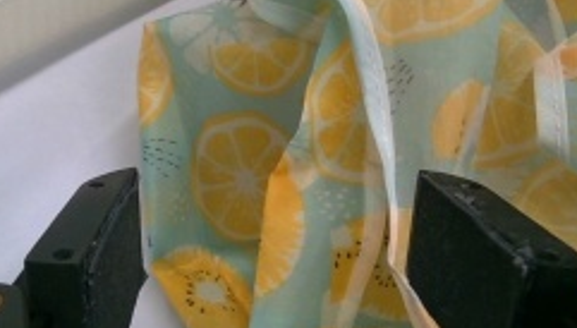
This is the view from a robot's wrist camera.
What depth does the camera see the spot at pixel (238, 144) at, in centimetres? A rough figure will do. Around 19 cm
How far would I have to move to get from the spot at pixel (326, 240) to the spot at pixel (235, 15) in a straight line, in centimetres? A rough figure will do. Around 9 cm
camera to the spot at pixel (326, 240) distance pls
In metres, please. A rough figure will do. Around 0.15 m
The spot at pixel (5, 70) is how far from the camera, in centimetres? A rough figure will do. Around 21 cm
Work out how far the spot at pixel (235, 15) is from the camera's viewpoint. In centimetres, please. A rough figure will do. Around 19 cm
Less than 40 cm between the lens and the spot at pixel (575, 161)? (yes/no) Yes
